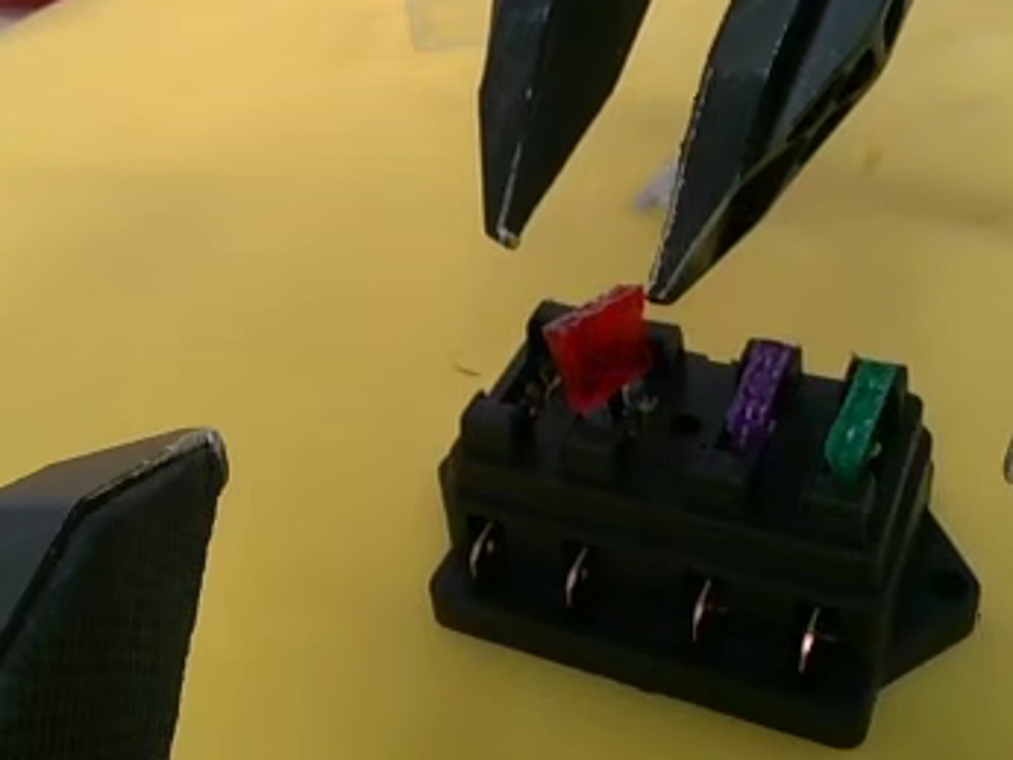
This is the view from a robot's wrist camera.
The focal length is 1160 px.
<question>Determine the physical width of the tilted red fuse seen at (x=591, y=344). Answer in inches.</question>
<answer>Approximately 0.6 inches</answer>
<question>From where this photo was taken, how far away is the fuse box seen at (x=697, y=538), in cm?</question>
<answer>Approximately 15.2 centimeters</answer>
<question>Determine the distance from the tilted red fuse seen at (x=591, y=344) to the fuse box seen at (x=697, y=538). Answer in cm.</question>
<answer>Approximately 3.1 centimeters</answer>
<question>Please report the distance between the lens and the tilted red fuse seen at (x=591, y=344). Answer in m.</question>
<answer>Approximately 0.164 meters</answer>
